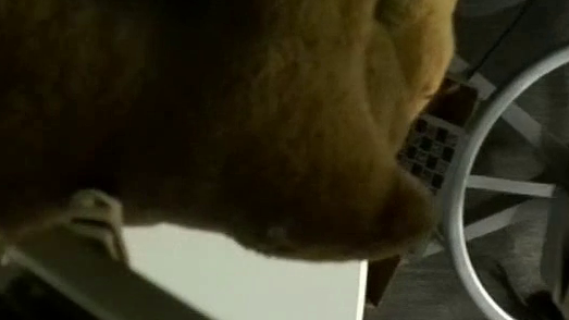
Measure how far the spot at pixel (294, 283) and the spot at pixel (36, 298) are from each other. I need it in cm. They're about 16.3 centimetres apart.
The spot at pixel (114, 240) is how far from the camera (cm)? The depth is 13.2 centimetres.
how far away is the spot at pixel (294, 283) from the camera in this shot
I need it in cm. Looks like 26.7 centimetres.
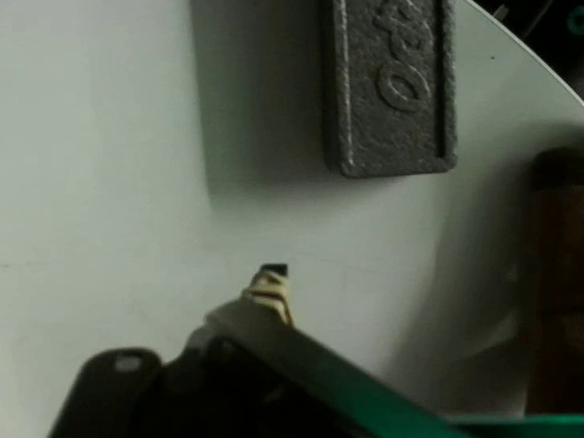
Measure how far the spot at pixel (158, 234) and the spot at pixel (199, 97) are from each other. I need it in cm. They're about 6.1 centimetres apart.
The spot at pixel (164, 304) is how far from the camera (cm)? The depth is 26.5 centimetres.
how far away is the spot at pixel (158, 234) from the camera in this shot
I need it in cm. Looks like 25.9 centimetres.
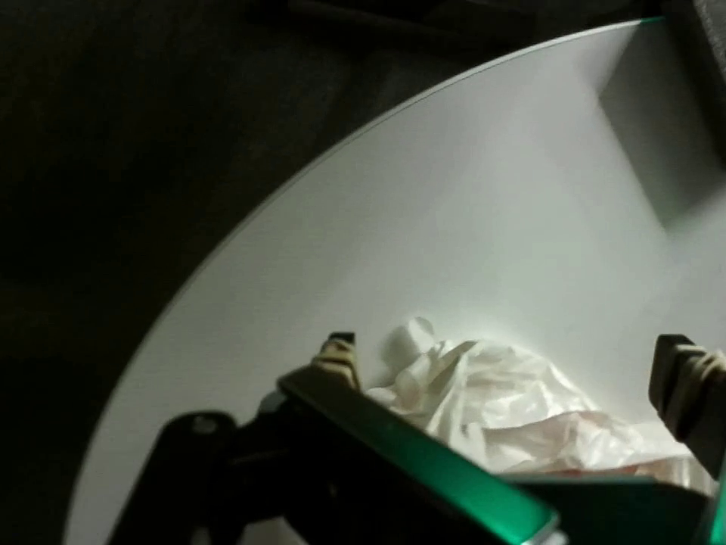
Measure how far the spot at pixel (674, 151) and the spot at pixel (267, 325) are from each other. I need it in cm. They're about 28.2 centimetres apart.
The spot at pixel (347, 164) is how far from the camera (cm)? The depth is 33.6 centimetres.
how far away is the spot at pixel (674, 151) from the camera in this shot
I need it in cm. Looks like 33.9 centimetres.
